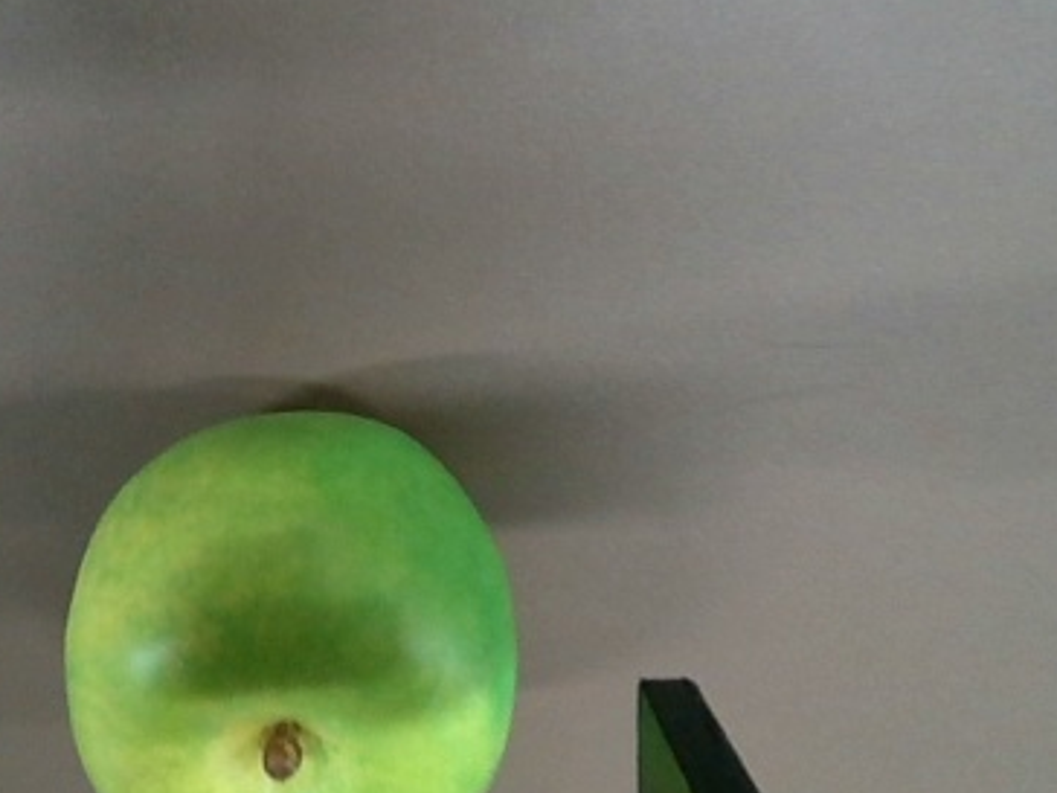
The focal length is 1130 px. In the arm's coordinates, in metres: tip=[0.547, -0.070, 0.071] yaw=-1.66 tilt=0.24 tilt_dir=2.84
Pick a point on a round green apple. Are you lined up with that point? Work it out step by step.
Round green apple: at (294, 631)
Where the gripper would land: (314, 656)
Gap right in the picture ≈ -0.003 m
Gap up in the picture ≈ 0.004 m
Picture right, in the arm's axes = (cos(yaw), sin(yaw)) = (cos(-1.66), sin(-1.66)) = (-0.089, -0.996)
Picture up, in the arm's axes = (-sin(yaw), cos(yaw)) = (0.996, -0.089)
Move = gap right · picture right + gap up · picture up = -0.003 · (-0.089, -0.996) + 0.004 · (0.996, -0.089) = (0.004, 0.003) m
Goal = tip + move = (0.547, -0.070) + (0.004, 0.003) = (0.551, -0.067) m
Length of the move = √(0.004² + 0.003²) = 0.005 m
Lined up (within 0.02 m)? 0.005 < 0.02, so yes
